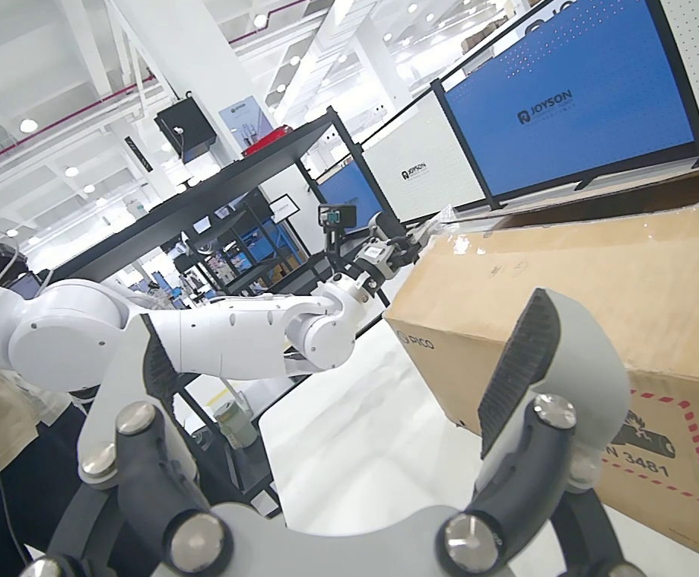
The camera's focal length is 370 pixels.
Pixel (697, 271) is how far from the camera, in centimetres?
18.5

Ranking pixel (596, 299) and pixel (637, 515) by distance from the camera, which comes out farther?
pixel (637, 515)

How much extra distance from the camera does pixel (405, 300) have compared with pixel (512, 250), in centimetres?
8.2

